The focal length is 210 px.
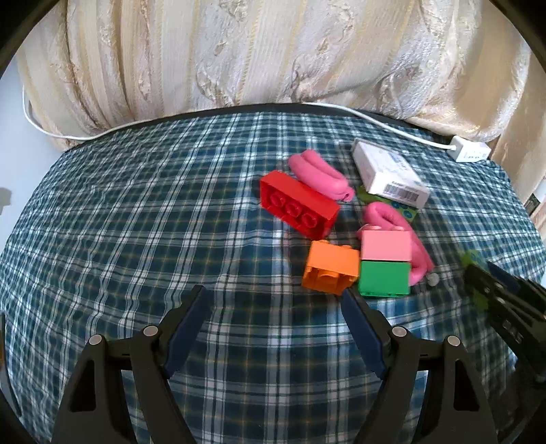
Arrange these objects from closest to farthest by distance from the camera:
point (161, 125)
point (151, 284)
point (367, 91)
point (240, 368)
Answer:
point (240, 368) < point (151, 284) < point (367, 91) < point (161, 125)

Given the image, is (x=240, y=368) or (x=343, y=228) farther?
(x=343, y=228)

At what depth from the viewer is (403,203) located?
0.166 meters

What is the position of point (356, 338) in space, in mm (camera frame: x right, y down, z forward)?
(39, 50, 84)

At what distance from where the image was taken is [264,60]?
0.867ft

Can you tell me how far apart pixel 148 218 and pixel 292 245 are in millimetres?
141

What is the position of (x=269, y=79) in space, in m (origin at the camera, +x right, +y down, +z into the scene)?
(-0.008, -0.262, 0.295)

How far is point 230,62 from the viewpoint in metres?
0.267

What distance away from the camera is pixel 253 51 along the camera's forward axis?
0.251 metres

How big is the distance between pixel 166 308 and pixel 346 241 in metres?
0.148

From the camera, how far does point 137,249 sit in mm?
159

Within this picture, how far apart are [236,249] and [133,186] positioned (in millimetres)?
166

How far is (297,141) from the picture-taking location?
0.834 ft

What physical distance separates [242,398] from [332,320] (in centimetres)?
7.7

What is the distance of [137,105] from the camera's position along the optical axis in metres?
0.314

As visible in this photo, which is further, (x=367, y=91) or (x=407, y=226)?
(x=367, y=91)

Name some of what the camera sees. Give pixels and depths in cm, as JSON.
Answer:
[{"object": "red brick", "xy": [298, 208], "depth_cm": 15.3}, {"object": "orange brick", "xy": [330, 270], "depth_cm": 11.7}, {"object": "pink brick", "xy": [385, 245], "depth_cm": 11.5}, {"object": "white box", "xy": [389, 172], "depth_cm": 16.2}, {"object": "green brick", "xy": [383, 278], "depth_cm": 10.9}, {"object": "cream curtain", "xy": [273, 51], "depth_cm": 24.9}]

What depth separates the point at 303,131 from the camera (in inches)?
10.85
